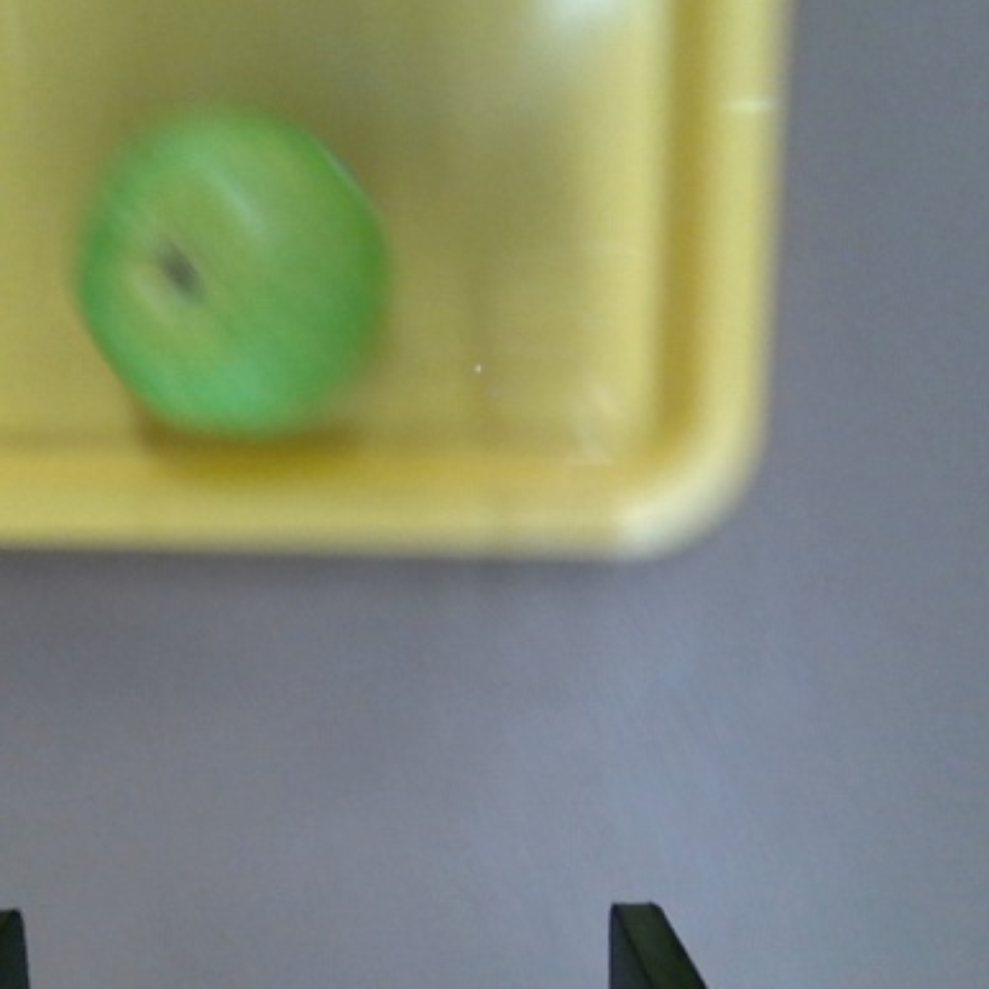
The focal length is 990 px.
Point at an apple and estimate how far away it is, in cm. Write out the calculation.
Location: (233, 267)
Edge pixels: (232, 111), (232, 435)
Span in the image = 435 - 111 = 324 px
Physical span ≈ 7.4 cm
Distance = focal length · physical span / span in the image = 990 · 7.4 / 324 = 22.6 cm
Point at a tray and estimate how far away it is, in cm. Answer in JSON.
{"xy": [550, 113], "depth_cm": 27.5}
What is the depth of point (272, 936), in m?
0.334
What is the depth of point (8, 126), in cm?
29.5
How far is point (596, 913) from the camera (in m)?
0.316
